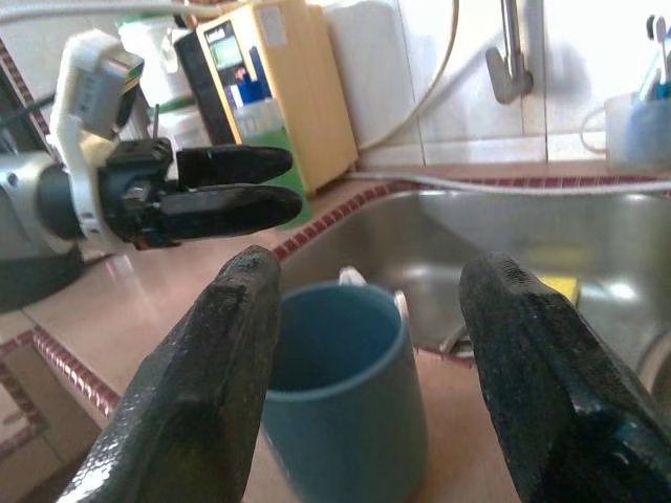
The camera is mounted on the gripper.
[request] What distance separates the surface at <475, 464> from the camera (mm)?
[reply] Depth: 215 mm.
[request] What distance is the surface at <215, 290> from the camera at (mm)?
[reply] The depth is 76 mm.
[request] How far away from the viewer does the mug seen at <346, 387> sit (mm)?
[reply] 160 mm from the camera.
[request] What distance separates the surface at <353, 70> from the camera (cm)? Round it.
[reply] It's roughly 70 cm from the lens.
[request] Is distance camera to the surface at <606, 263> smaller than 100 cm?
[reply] yes
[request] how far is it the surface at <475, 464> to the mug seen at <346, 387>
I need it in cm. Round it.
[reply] Just about 10 cm.
